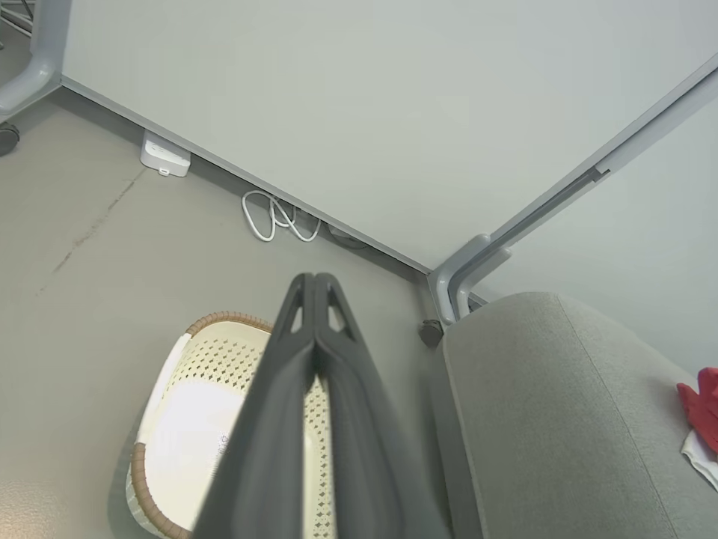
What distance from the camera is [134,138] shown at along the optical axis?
0.73m

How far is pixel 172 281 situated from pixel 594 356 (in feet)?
2.16

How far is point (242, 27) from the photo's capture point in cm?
56.9

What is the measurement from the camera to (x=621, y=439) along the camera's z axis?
463 millimetres

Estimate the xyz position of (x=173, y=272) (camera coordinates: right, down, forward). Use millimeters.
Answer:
(-316, 6, 598)

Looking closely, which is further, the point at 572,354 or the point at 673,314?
the point at 673,314

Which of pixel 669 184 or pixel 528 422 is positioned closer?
pixel 528 422

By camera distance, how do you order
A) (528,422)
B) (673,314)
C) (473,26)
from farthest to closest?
(673,314) > (473,26) > (528,422)

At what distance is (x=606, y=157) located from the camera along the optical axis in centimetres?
78.2

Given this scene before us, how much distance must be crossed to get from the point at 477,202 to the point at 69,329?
80.2 cm

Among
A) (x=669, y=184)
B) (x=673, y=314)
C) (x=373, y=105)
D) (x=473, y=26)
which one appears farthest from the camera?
(x=673, y=314)

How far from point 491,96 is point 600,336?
448 millimetres

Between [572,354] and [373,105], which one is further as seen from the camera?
[373,105]

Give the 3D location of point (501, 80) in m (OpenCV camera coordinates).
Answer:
(0.254, -0.337, 0.656)

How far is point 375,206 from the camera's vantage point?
2.772 ft

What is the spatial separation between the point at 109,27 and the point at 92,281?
1.417 feet

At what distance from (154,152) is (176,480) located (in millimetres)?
598

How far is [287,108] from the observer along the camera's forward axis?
671mm

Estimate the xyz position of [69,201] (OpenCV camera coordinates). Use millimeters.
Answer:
(-479, -113, 551)

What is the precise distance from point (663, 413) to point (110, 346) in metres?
0.75

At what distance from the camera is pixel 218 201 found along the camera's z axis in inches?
30.24

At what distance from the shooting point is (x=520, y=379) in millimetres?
579

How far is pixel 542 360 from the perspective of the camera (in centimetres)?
57.1
